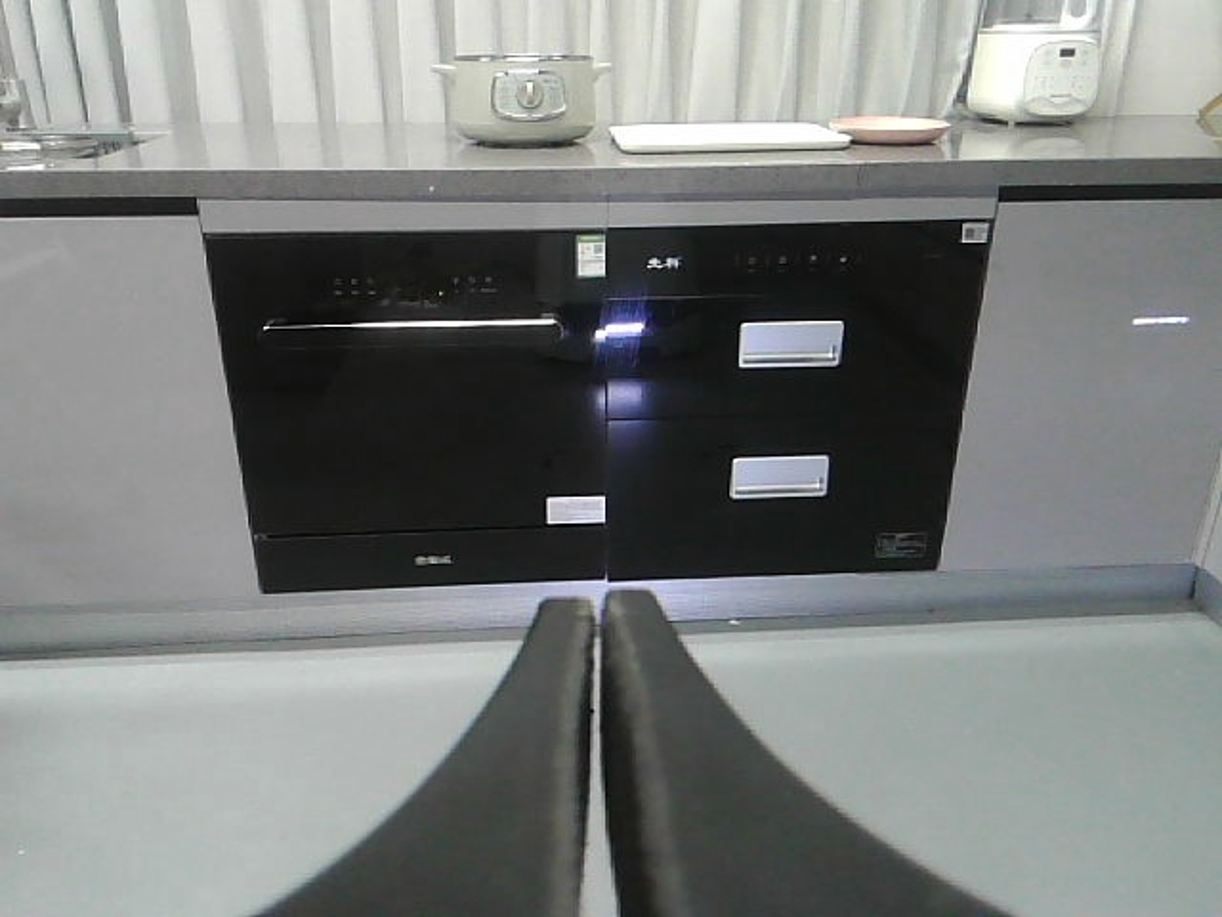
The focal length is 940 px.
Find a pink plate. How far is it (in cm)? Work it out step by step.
Location: (892, 128)
Edges: (831, 129), (945, 133)
Apparent size = sqrt((945 - 831)^2 + (133 - 129)^2) = 114 px
Real size: about 18.3 cm
Depth = focal length * real size / apparent size = 940 * 18.3 / 114 = 150.9 cm
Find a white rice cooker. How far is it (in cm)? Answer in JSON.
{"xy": [1032, 65], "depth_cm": 174.0}
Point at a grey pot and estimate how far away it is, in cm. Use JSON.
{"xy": [520, 98], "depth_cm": 148.9}
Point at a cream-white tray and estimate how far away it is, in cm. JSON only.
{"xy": [730, 134], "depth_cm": 162.4}
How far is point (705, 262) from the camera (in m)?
1.433
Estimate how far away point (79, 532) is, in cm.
154.5
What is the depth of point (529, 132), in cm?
152.2
